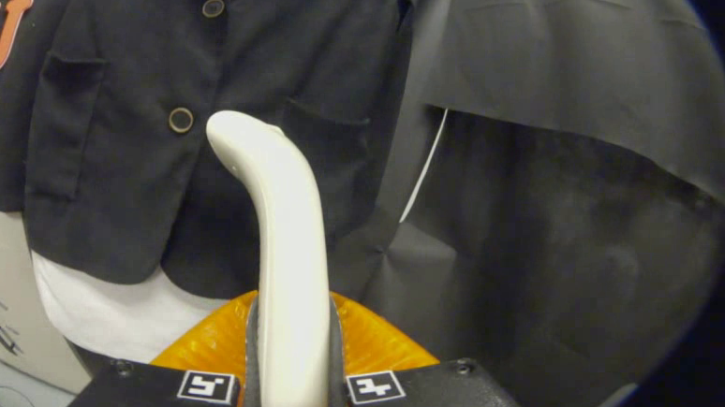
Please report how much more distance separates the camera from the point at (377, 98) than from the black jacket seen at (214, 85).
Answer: 11.0 cm, approximately.
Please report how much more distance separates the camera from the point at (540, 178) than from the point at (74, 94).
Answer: 45.6 cm, approximately.
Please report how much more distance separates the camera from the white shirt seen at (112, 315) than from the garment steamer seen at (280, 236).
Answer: 11.8 cm, approximately.
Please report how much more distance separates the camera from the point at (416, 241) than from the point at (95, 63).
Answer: 78.9 cm, approximately.
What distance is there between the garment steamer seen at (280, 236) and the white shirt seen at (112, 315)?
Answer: I'd say 31.0 cm.
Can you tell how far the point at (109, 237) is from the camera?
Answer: 21.1 cm, roughly.
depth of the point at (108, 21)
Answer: Somewhere near 14.9 cm.
